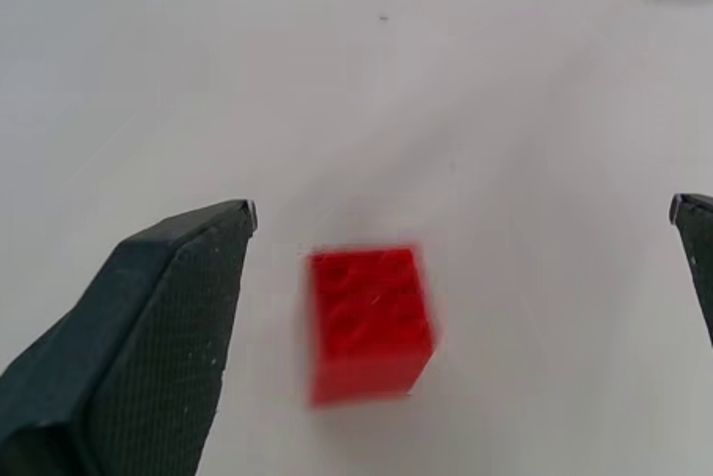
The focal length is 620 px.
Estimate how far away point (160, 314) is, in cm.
6.7
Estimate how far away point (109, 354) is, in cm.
5.9
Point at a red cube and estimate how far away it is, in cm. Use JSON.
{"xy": [366, 321], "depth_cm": 16.4}
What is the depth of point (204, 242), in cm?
8.1
